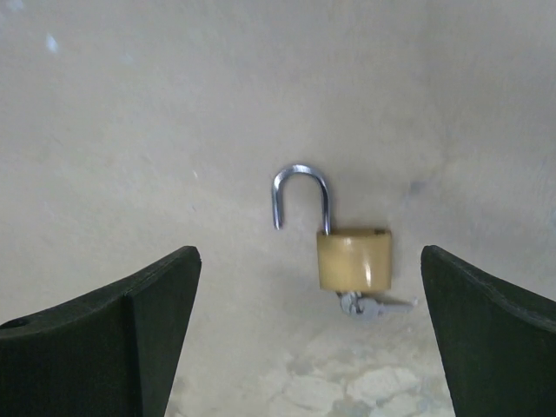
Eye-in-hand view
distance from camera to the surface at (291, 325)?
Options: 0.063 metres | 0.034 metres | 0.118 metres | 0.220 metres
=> 0.220 metres
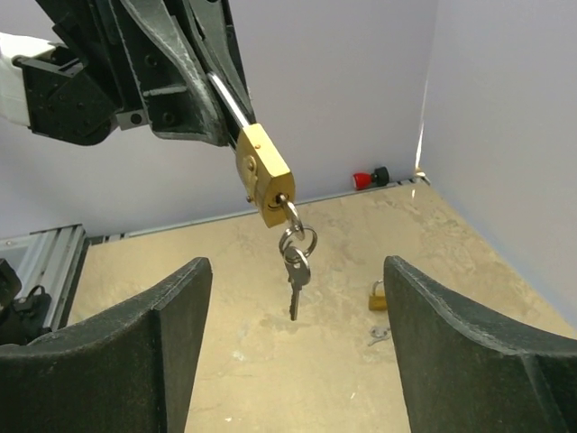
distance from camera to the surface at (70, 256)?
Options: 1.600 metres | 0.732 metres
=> 0.732 metres
